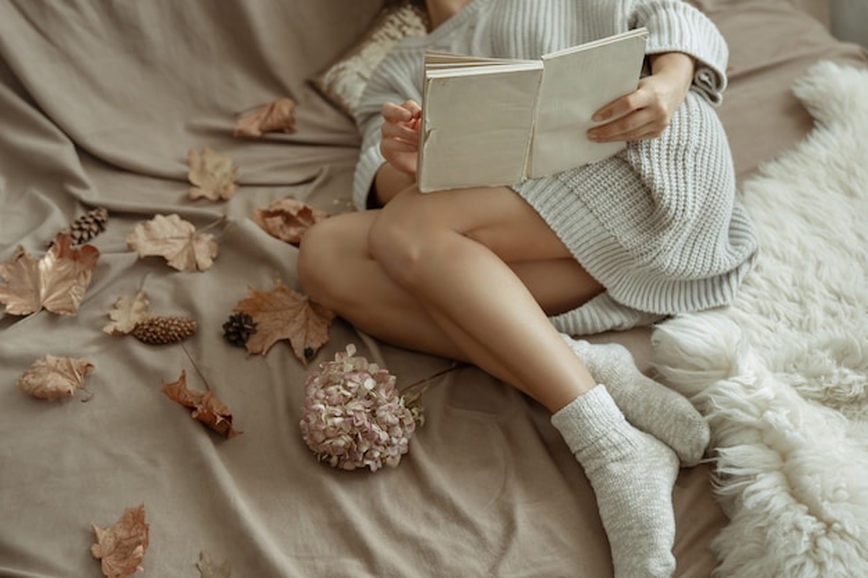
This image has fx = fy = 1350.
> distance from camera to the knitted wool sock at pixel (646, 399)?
Maybe 1.61 metres.
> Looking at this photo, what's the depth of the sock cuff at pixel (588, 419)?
1.55 metres or so.
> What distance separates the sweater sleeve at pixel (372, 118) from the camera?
Approximately 1.92 metres.
